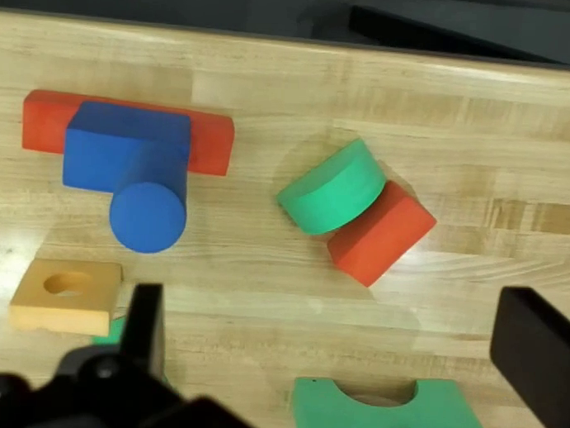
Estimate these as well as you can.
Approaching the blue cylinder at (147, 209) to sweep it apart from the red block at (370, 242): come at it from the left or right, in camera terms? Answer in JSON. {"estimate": "right"}
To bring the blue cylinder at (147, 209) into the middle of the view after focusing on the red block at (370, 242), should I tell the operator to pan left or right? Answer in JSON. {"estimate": "left"}
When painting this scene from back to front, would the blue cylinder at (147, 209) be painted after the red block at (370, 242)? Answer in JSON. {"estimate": "yes"}
